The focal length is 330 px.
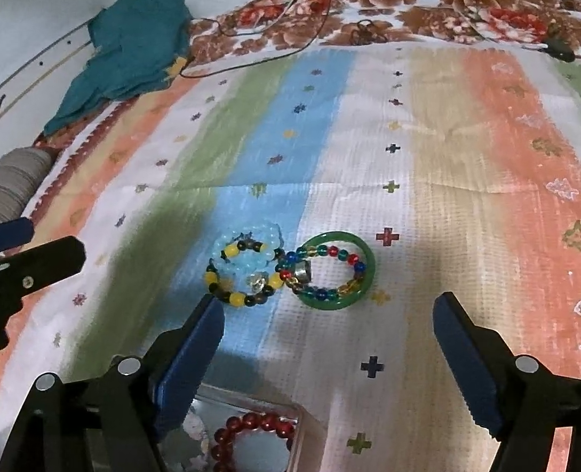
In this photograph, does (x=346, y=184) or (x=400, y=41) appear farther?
(x=400, y=41)

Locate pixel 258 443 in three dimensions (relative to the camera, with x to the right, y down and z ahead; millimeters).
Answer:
(-27, 145, 197)

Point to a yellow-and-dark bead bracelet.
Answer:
(241, 280)

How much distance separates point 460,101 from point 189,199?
0.380 m

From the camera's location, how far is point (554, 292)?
19.8 cm

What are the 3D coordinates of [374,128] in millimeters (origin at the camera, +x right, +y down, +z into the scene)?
(101, -132, 378)

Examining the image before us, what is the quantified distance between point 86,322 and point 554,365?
1.412ft

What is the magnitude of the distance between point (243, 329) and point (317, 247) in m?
0.097

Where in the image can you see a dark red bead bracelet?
[252,458]

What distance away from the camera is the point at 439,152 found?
32.3 cm

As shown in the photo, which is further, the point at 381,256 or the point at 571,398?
the point at 381,256

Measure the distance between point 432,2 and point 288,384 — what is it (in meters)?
0.831

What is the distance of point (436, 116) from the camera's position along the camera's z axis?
36.7cm

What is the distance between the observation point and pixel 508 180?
0.273m

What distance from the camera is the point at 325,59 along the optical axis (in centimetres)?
55.3

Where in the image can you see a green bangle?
(335, 269)

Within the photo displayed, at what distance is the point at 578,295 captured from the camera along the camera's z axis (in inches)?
7.35

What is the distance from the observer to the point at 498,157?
29.5 cm

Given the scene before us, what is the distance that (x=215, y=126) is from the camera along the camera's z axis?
48.4 cm

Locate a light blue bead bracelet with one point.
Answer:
[249,242]

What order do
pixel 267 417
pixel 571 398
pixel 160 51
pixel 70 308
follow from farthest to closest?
pixel 160 51
pixel 70 308
pixel 267 417
pixel 571 398
